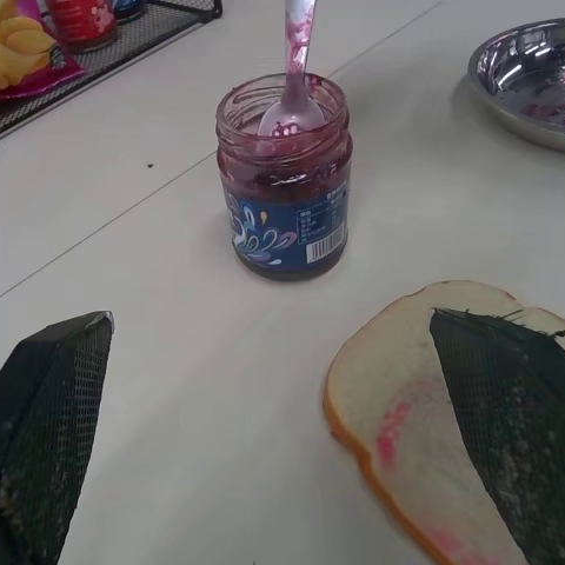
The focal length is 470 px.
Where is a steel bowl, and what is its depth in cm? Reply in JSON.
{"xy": [552, 77], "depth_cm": 28.6}
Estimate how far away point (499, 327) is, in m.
0.082
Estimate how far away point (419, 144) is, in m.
0.275
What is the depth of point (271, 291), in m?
0.222
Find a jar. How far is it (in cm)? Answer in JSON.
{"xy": [284, 177], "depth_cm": 17.7}
